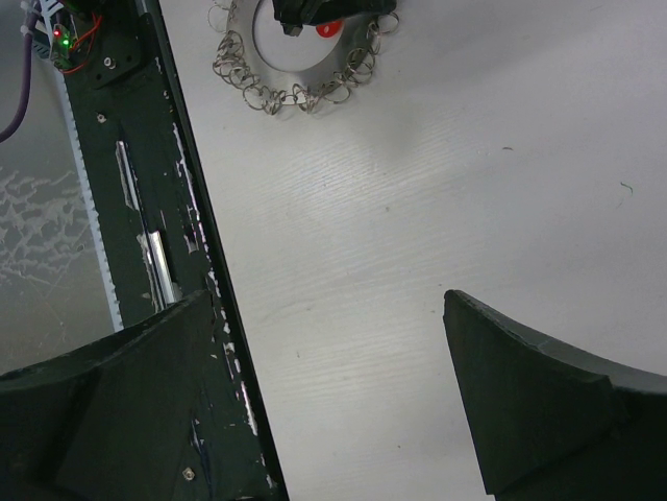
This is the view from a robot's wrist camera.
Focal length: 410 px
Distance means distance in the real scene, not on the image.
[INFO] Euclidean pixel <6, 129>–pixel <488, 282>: 519 mm
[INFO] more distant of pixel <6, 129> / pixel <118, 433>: Pixel <6, 129>
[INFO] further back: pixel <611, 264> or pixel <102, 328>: Pixel <102, 328>
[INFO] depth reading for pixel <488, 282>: 293 mm
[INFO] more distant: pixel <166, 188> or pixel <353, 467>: Pixel <166, 188>
